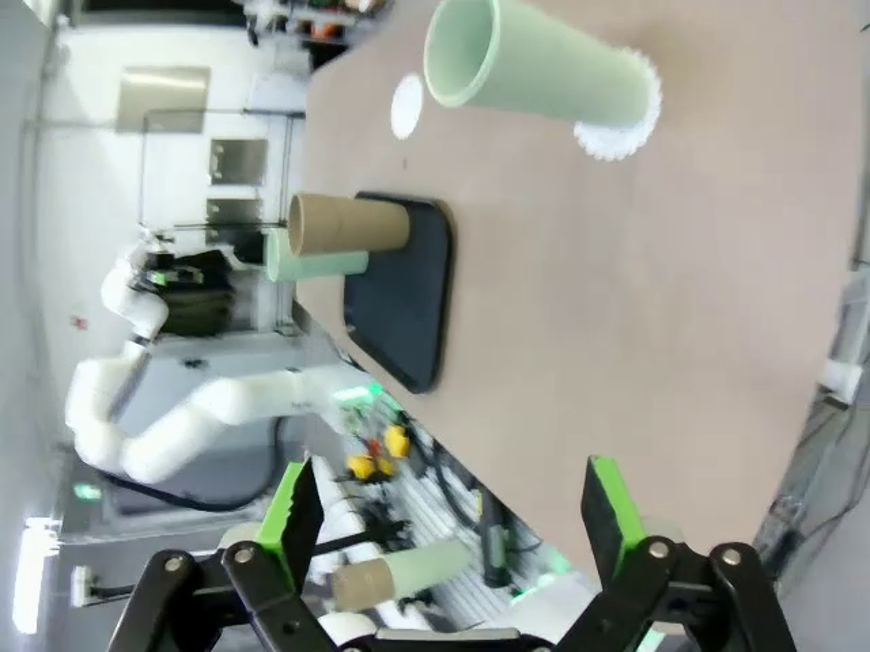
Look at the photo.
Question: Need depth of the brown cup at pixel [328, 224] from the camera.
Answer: approx. 602 mm

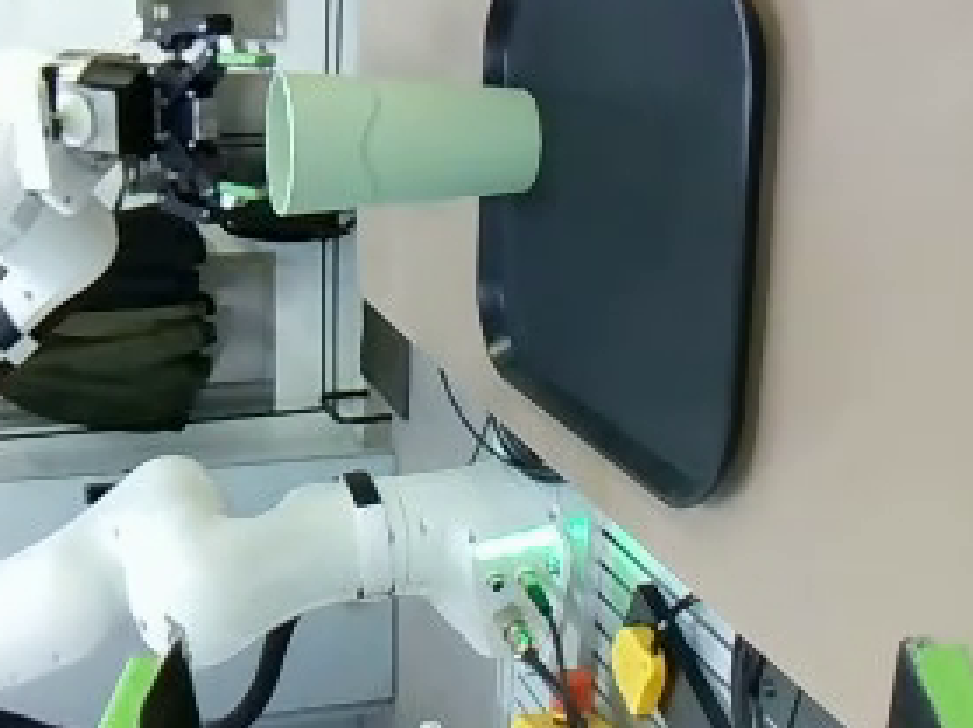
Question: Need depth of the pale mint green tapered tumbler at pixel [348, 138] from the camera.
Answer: approx. 715 mm

